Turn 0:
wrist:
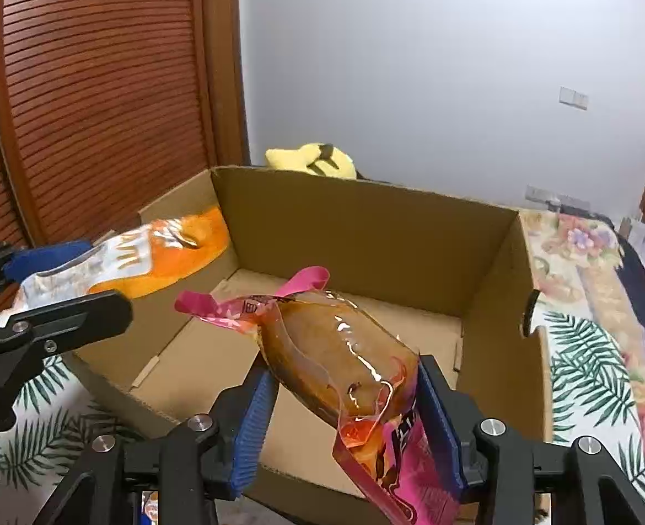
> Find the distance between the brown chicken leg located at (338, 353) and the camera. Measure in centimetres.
9.0
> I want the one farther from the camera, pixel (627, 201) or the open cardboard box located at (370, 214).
pixel (627, 201)
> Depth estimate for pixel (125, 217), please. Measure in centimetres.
85.6
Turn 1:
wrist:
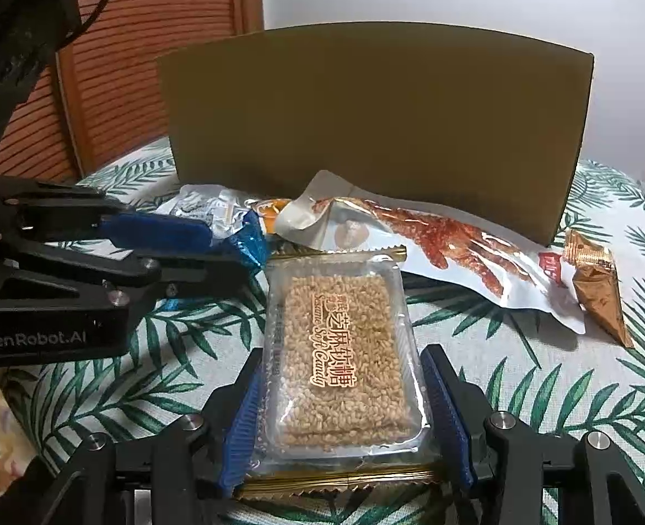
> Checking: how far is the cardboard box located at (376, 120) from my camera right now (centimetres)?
18.4
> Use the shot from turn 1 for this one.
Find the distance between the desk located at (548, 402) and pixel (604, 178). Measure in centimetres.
33.7
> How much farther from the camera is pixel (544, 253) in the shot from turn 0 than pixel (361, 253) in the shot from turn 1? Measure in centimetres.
72.4
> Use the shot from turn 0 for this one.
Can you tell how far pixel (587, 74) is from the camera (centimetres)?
115.0
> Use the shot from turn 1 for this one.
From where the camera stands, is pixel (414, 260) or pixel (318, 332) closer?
pixel (318, 332)
